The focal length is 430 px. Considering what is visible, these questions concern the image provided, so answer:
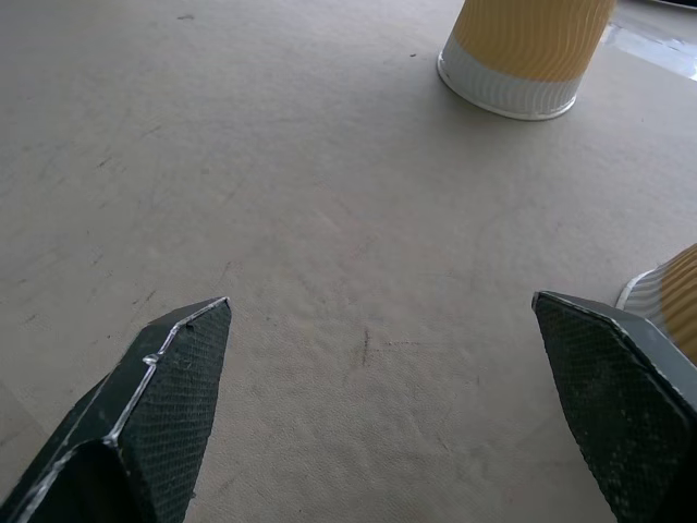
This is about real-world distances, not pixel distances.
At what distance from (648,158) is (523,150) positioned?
64mm

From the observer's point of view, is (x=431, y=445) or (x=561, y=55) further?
(x=561, y=55)

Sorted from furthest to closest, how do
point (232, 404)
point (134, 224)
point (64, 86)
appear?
point (64, 86)
point (134, 224)
point (232, 404)

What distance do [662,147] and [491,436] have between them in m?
0.179

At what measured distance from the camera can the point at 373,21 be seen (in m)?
0.244

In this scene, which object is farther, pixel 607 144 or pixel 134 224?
pixel 607 144

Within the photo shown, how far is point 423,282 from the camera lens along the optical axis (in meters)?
0.137

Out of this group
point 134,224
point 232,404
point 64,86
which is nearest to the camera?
point 232,404

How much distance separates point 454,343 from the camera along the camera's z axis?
12.6cm

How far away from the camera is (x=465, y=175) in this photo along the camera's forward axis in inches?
6.77

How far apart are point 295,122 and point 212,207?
2.21 inches

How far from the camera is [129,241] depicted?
13.7 cm

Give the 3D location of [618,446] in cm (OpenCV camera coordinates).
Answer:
(4.5, 3.0, 6.9)

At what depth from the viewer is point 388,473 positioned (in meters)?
0.104

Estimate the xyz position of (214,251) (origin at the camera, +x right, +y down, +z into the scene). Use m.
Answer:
(-0.041, -0.003, 0.138)

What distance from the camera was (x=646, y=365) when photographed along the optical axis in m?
0.065

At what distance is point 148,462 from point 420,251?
105 mm

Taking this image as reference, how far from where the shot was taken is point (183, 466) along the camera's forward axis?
0.072 m

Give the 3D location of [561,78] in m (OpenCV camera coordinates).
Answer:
(0.102, -0.086, 0.199)

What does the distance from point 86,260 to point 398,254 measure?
0.321 feet

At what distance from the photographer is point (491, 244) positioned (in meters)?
0.152

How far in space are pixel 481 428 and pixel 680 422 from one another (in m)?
0.059

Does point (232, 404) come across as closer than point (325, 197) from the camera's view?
Yes
